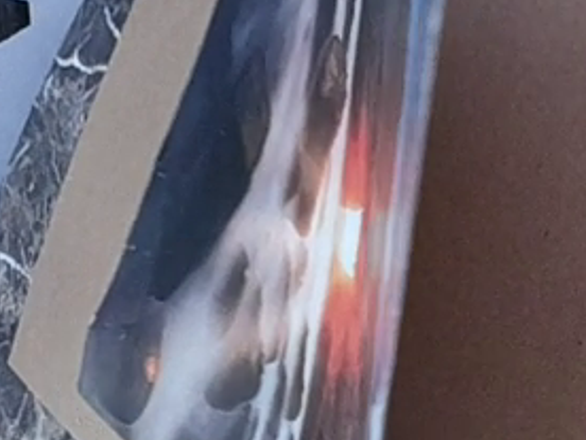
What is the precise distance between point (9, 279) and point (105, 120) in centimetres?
15.2

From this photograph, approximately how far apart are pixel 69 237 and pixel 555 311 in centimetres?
33.0

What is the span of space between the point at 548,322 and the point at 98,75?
0.374 meters

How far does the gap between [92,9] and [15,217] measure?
0.561ft

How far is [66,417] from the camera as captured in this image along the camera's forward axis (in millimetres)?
416

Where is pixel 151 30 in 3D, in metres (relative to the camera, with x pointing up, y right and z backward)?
(0.122, -0.092, -0.456)

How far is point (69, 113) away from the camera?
1.698ft

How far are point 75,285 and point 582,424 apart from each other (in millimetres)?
323

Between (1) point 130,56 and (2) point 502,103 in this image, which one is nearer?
(2) point 502,103

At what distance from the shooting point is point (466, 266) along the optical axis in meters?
0.255

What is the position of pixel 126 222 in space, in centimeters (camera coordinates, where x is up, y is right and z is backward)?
(-0.1, -9.6, -41.4)

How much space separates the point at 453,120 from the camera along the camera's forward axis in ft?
0.898

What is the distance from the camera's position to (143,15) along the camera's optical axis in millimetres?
470

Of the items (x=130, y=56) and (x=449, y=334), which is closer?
(x=449, y=334)

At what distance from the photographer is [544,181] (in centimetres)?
24.2

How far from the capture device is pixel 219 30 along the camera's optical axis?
396 millimetres

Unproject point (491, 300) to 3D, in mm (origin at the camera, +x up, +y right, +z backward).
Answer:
(-28, 69, -245)

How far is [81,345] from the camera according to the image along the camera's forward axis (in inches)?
16.50

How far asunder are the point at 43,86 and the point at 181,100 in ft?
0.708

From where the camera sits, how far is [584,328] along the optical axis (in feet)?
0.723
